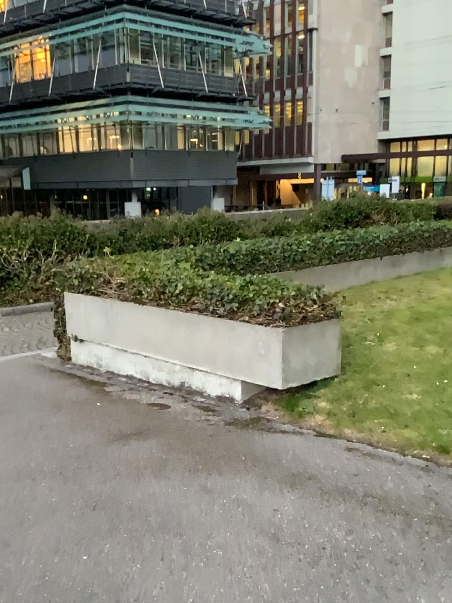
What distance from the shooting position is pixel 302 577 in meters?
2.67

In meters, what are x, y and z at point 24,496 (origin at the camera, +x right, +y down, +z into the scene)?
(-1.01, 0.98, 3.51)

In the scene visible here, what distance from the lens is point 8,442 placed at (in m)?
4.34

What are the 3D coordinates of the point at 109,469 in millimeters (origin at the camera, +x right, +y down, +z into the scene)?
(-633, 914, 3834)

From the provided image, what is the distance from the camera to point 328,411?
15.2 ft

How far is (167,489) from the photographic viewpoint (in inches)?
139

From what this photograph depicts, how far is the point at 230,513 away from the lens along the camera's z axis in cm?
324

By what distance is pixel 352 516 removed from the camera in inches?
125

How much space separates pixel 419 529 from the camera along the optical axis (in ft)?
9.92

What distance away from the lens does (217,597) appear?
2.55 metres

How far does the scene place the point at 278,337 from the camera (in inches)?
195
